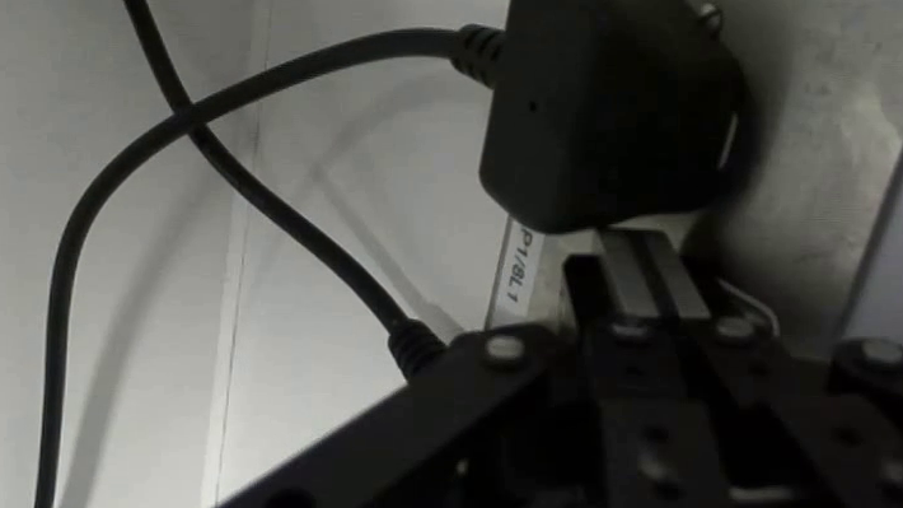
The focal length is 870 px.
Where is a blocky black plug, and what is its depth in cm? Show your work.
Location: (618, 92)
Endpoints: (494, 85), (735, 133)
Span in the image = √((735 − 494)² + (133 − 85)²) = 246 px
Physical span ≈ 4.6 cm
Depth = focal length × physical span / span in the image = 870 × 4.6 / 246 = 16.3 cm
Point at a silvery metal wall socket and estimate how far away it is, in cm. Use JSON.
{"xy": [833, 35], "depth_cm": 13.9}
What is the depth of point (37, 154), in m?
0.303
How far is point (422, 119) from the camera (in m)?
0.243
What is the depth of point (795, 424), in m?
0.100
